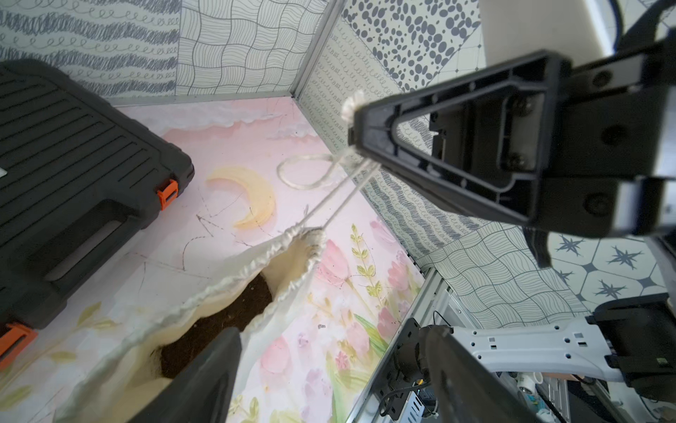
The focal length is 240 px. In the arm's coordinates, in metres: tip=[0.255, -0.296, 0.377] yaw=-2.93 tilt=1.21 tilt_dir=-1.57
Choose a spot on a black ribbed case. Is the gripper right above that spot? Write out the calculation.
Black ribbed case: pixel (73, 165)
Spot straight below the gripper: (213, 393)
Offset right in the picture: about -0.259 m
Offset up in the picture: about 0.226 m
Picture right, in the arm's axes = (cos(yaw), sin(yaw)) = (cos(-2.93), sin(-2.93)) = (-0.978, -0.210)
Picture up, in the arm's axes = (-sin(yaw), cos(yaw)) = (0.210, -0.978)
Move = offset right * picture right + offset up * picture up = -0.259 * (-0.978, -0.210) + 0.226 * (0.210, -0.978) = (0.301, -0.167) m
Goal = tip + move = (0.255, -0.296) + (0.301, -0.167) = (0.556, -0.463) m
Distance to move = sqrt(0.301^2 + (-0.167)^2) = 0.344 m
Lined up (within 0.02 m)? 0.344 >= 0.02, so no
